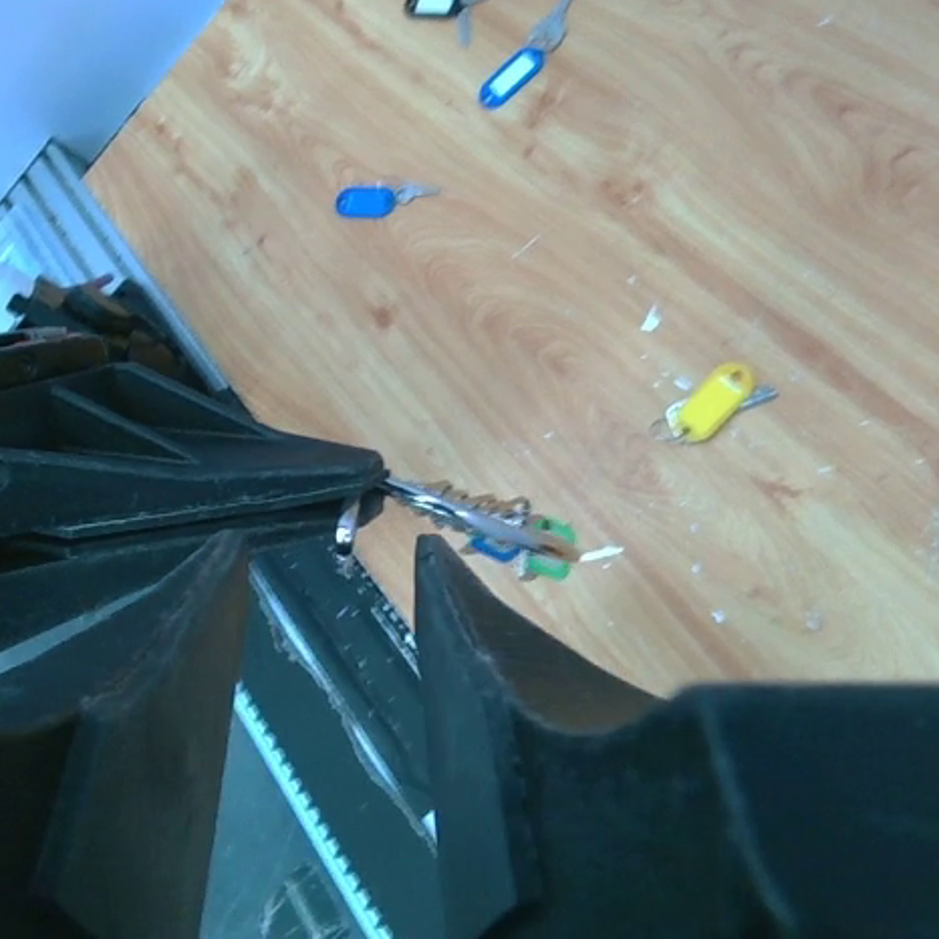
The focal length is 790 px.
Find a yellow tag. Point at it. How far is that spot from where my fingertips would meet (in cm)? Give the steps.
Where the fingertips would meet: at (328, 553), depth ≈ 14.9 cm
Yellow tag: at (694, 420), depth ≈ 42.1 cm
Forward = object depth - fingertip depth = 42.1 - 14.9 = 27.2 cm
Right of the fingertips ≈ 18.5 cm
Down from the fingertips ≈ -3.6 cm
Straight-line distance = sqrt(forward^2 + right^2 + down^2) = sqrt(27.2^2 + 18.5^2 + (-3.6)^2) = 33.1 cm
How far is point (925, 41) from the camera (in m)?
0.409
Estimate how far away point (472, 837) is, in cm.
7.4
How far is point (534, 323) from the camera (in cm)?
48.1
